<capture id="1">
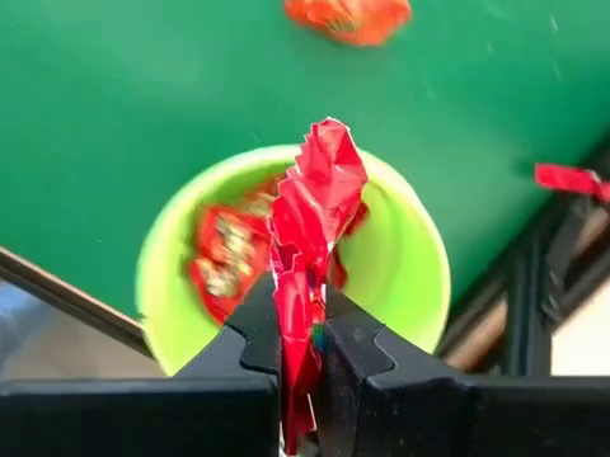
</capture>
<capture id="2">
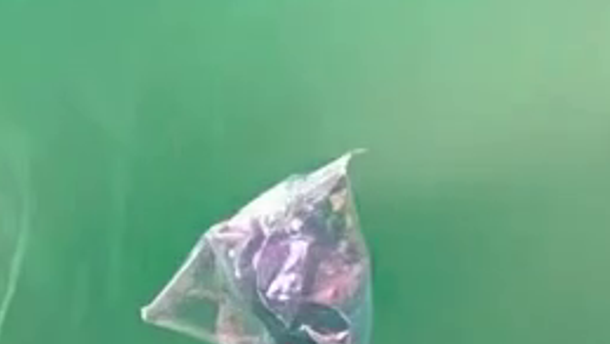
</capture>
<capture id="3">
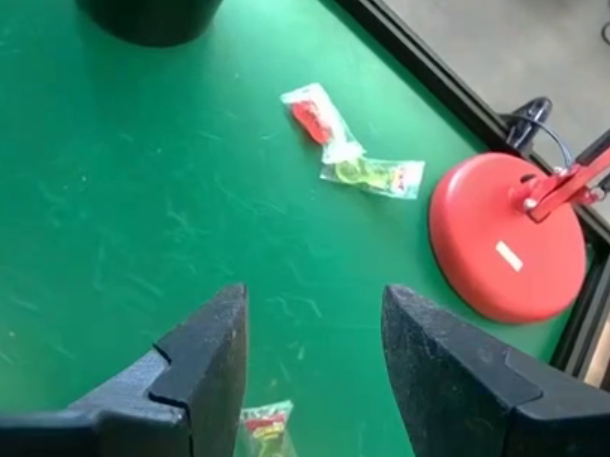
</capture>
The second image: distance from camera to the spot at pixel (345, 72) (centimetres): 17.1
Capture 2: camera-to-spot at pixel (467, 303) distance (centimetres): 17.9
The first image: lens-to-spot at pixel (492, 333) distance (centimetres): 33.5
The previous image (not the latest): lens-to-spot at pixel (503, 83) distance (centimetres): 17.6
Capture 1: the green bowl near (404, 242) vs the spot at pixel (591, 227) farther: spot at pixel (591, 227)
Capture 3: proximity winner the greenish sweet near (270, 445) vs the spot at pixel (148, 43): greenish sweet near (270, 445)
